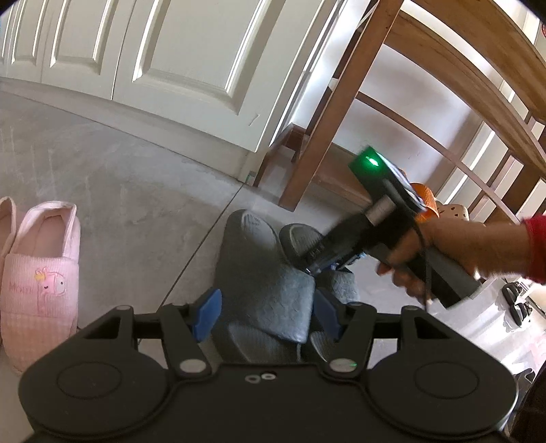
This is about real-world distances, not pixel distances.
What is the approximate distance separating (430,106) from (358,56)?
483 mm

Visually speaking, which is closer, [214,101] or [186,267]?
[186,267]

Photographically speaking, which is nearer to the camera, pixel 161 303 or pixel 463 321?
pixel 161 303

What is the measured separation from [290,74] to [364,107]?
1.338 ft

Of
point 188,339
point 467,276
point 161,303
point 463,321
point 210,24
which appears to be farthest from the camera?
point 463,321

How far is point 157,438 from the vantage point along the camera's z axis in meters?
0.04

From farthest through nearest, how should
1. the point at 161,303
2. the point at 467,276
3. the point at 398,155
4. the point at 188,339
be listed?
the point at 398,155, the point at 161,303, the point at 467,276, the point at 188,339

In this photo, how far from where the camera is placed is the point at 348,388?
5.2cm

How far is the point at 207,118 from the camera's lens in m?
0.44

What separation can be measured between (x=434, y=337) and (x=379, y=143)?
0.80 metres

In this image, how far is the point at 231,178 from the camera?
0.52 meters

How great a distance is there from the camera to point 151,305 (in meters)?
0.26

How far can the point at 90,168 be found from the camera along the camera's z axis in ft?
1.26

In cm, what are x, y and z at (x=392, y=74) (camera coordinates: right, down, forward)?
(36.5, -48.7, 59.1)

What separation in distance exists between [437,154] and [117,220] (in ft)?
2.99

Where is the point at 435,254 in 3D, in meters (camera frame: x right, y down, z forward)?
(0.132, 0.015, 0.176)

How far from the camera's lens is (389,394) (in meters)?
0.05

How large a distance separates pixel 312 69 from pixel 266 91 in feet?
0.86

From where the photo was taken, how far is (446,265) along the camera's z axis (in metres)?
0.17

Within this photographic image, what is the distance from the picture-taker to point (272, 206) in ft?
1.65

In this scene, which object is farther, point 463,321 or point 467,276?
point 463,321

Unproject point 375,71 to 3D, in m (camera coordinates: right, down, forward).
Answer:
(0.311, -0.494, 0.602)

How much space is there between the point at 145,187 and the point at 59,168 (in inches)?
7.95
